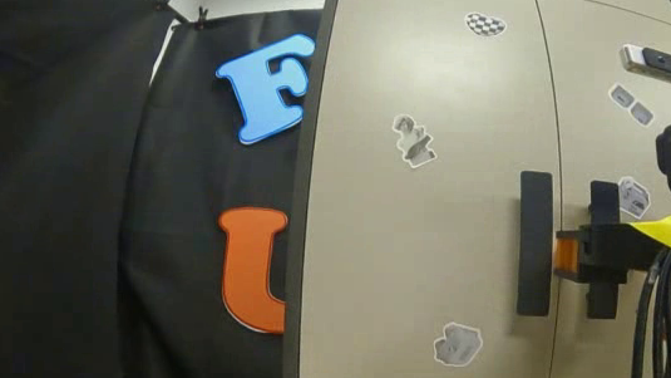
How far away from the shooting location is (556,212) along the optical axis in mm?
342

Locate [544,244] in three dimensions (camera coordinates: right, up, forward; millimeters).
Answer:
(178, -46, 306)

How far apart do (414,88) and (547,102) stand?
140 millimetres

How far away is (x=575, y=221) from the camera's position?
13.30 inches

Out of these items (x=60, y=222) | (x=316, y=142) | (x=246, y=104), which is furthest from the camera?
(x=246, y=104)

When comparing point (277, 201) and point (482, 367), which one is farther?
point (277, 201)

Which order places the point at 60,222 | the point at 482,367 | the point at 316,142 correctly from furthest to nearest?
1. the point at 60,222
2. the point at 316,142
3. the point at 482,367

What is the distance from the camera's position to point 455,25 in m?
0.415

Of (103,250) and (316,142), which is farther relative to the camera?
(103,250)

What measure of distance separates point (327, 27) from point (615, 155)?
0.349 m

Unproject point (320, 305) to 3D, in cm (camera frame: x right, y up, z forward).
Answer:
(-1.5, -12.0, 35.2)

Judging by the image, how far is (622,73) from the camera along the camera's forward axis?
0.376m

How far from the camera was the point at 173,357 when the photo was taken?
75.2cm

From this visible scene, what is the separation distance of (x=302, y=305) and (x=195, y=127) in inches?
26.87

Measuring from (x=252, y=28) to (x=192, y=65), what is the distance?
18.3 centimetres

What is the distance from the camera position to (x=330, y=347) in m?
0.341

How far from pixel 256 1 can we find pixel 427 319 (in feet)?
3.767

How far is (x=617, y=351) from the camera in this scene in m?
0.296

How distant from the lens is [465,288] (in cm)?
33.9

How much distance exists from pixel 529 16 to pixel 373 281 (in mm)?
400

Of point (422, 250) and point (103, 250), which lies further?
point (103, 250)

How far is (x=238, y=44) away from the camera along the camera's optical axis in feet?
3.135

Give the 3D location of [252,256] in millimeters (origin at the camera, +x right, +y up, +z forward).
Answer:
(-169, -149, 791)
